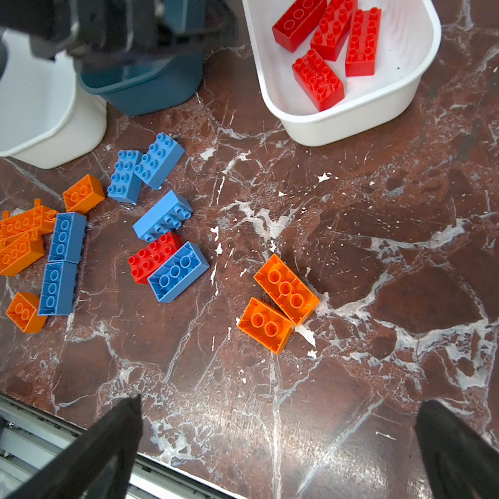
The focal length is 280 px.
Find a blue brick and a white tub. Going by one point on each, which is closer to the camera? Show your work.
Blue brick: pixel (186, 265), depth ≈ 31.9 cm
White tub: pixel (381, 96), depth ≈ 24.4 cm
Compare the depths: 24.4 < 31.9
Closer to the camera: white tub
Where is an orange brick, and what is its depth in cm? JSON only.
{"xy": [264, 323], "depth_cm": 27.4}
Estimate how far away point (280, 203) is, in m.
0.321
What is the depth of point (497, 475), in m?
0.062
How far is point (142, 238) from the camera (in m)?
0.333
